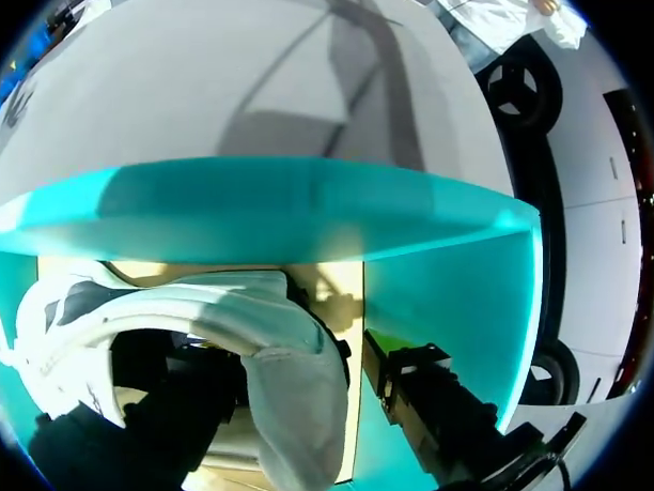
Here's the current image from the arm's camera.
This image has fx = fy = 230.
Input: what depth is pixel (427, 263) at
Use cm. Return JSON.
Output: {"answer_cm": 10}
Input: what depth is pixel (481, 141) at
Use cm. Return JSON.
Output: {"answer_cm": 25}
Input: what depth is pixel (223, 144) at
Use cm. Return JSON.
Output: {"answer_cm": 16}
